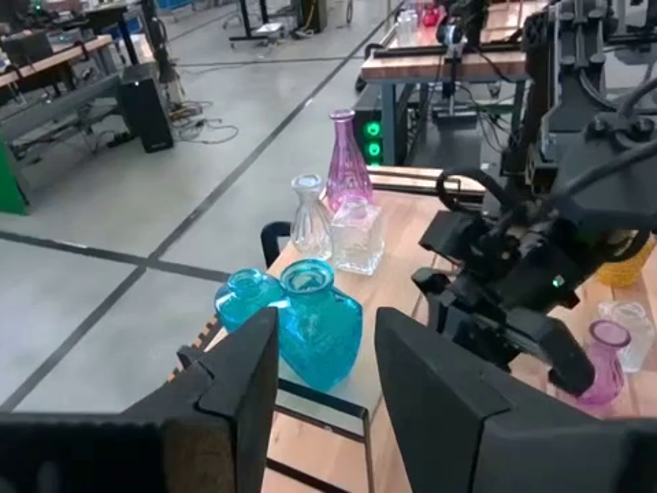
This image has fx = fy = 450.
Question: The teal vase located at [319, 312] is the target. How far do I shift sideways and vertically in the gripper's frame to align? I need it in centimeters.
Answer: It's 1.1 centimeters right and 12.2 centimeters down.

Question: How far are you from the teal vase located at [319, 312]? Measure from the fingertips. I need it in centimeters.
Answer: 26.8 centimeters, roughly.

